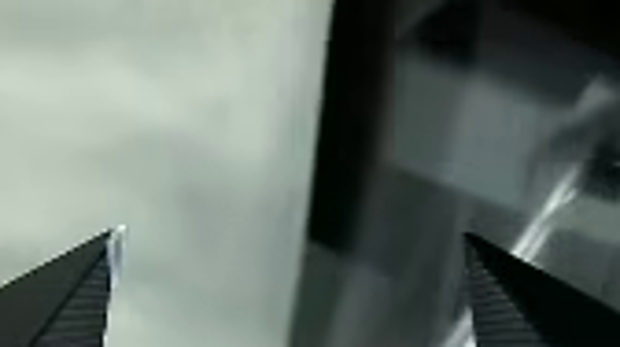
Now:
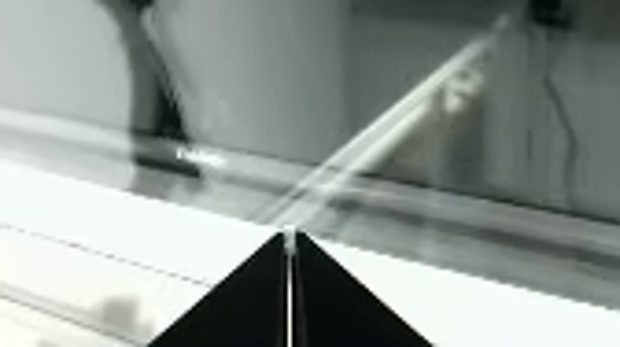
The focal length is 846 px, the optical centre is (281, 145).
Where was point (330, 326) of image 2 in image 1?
on the gripper
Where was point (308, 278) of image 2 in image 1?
on the gripper
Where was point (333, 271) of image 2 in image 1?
on the gripper
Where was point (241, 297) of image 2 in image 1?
on the gripper
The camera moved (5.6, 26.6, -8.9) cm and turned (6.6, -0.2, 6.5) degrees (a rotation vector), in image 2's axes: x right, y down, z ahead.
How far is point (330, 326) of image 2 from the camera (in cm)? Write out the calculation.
Same point in image 1: it moves with the camera, so can't triangulate
Estimated depth ~ 14.9 cm
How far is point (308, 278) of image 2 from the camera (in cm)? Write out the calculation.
Same point in image 1: it moves with the camera, so can't triangulate
Estimated depth ~ 17.1 cm
